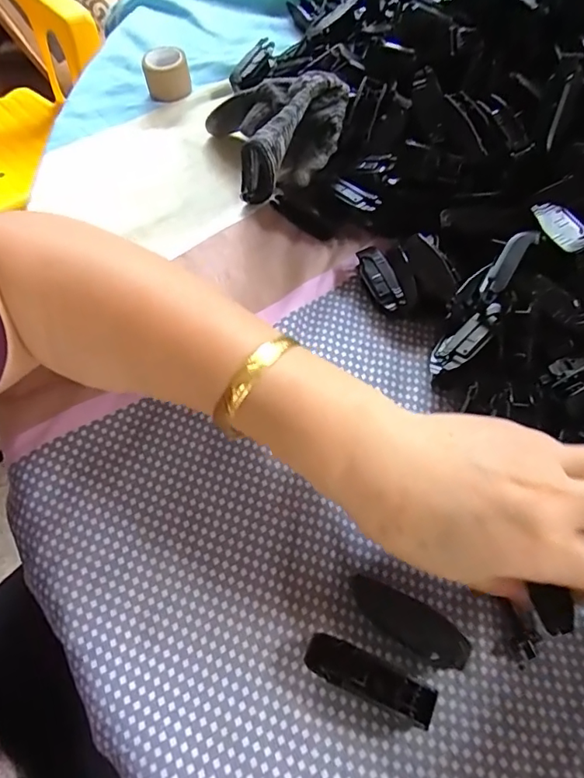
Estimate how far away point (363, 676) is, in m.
0.204
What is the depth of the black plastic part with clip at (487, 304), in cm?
27.5
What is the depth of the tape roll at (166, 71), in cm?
39.6
